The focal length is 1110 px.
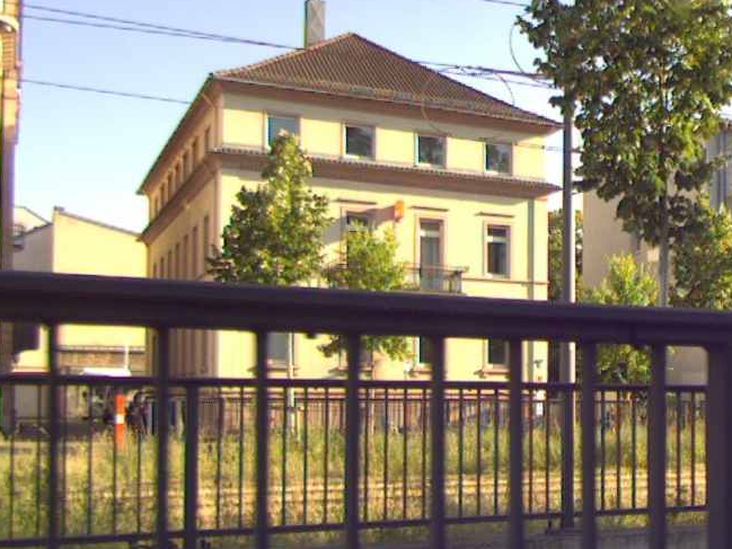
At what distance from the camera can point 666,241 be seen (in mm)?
9649

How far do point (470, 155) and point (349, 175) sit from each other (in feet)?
16.6

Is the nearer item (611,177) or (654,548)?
(654,548)

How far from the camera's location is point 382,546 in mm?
6969

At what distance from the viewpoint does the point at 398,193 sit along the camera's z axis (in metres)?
43.7

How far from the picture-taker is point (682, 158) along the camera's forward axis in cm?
961

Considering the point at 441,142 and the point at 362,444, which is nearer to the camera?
the point at 362,444

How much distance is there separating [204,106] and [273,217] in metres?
23.3

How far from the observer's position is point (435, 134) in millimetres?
44781

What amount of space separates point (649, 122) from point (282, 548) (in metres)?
5.12

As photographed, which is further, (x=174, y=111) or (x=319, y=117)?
(x=174, y=111)

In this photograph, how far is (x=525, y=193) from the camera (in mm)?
45538

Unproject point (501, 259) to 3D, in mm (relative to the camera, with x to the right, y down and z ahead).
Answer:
(5467, -594, 45105)

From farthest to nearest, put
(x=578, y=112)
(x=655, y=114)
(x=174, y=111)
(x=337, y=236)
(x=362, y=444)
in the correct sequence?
(x=174, y=111), (x=337, y=236), (x=362, y=444), (x=578, y=112), (x=655, y=114)

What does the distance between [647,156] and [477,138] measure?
36.0 m

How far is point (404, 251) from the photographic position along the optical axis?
43759 millimetres

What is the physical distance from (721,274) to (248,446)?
11968 mm

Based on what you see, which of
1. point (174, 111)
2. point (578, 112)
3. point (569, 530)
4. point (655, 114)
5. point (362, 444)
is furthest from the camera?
point (174, 111)

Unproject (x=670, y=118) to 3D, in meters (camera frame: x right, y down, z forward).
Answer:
(2.65, -1.34, 9.58)

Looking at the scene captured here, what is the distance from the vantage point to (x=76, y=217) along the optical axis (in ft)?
284

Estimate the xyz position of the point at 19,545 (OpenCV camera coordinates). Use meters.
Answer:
(-2.14, 1.67, 7.68)

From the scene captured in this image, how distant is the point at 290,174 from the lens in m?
23.0

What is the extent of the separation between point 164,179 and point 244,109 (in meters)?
13.5
